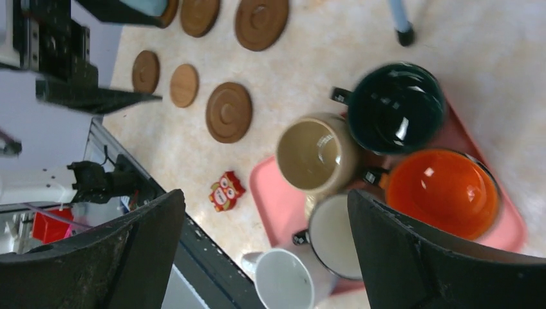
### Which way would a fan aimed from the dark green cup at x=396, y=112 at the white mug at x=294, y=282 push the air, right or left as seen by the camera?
Left

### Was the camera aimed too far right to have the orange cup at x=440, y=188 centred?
No

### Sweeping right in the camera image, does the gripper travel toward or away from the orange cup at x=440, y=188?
Toward

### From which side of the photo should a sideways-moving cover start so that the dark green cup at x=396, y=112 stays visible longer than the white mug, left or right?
Left

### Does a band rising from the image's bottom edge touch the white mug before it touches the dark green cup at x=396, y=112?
Yes

